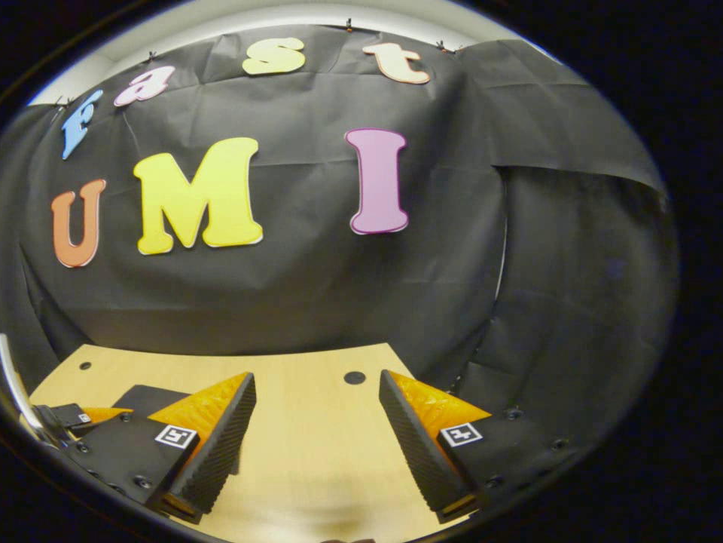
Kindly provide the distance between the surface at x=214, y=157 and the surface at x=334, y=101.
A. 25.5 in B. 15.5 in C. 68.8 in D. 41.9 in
B
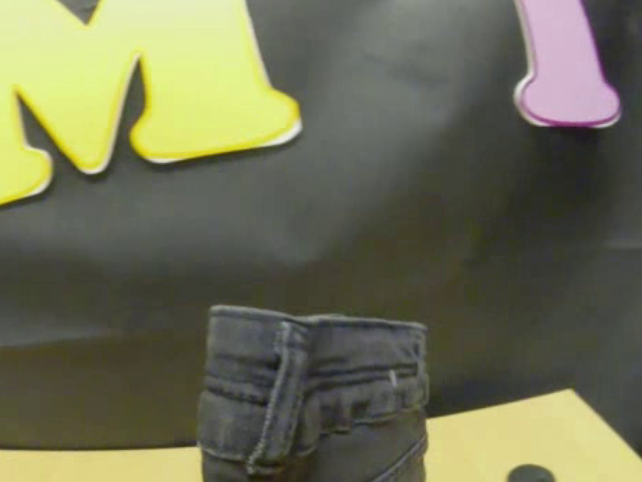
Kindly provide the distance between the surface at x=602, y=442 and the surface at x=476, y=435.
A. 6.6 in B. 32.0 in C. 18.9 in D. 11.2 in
A
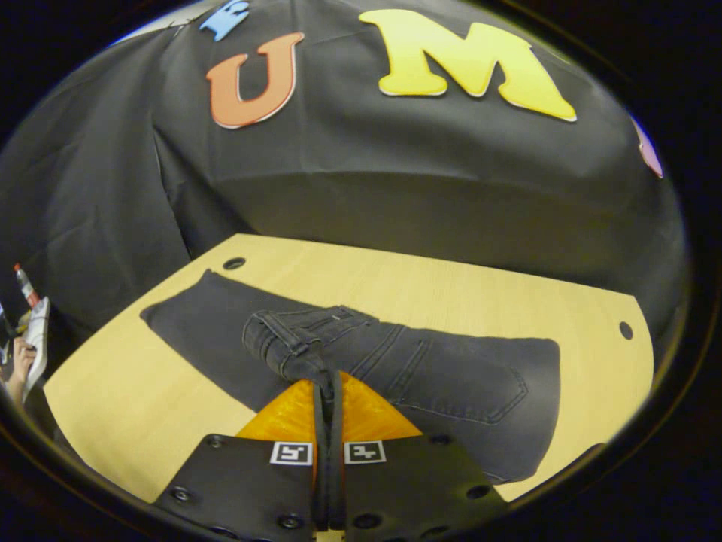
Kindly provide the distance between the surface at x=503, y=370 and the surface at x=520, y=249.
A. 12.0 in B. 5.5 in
A
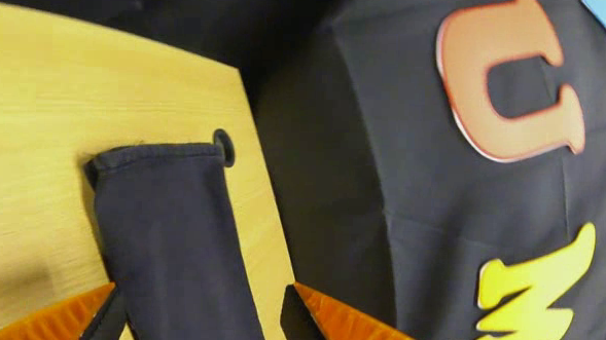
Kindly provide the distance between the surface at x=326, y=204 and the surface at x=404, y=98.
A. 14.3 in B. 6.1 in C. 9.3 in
C
